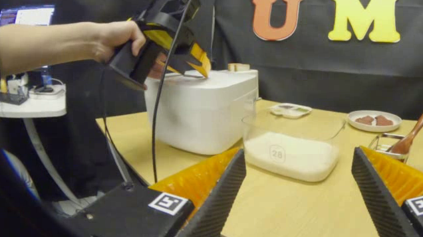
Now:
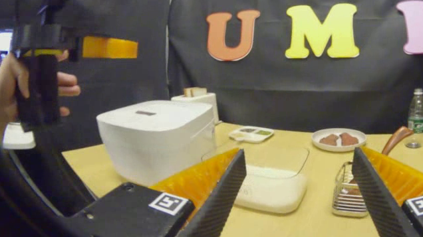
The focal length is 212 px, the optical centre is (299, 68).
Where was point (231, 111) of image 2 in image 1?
[271, 89]
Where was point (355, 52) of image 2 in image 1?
[396, 37]
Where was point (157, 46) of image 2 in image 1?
[204, 24]
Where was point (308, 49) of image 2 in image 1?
[351, 32]
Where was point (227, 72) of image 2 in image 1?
[270, 50]
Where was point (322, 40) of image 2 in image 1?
[364, 24]
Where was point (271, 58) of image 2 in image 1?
[314, 40]
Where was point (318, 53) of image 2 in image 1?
[360, 36]
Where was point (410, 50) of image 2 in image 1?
out of view
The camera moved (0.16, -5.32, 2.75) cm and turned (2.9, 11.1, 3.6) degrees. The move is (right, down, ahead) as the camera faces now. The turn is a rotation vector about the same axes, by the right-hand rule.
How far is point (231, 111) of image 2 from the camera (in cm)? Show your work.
Same point in image 1: (271, 89)
Lens distortion: too large to triangulate
Depth by eye ~ 106.6 cm
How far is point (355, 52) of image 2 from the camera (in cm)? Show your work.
Same point in image 1: (396, 37)
Lens distortion: too large to triangulate
Depth by eye ~ 97.9 cm
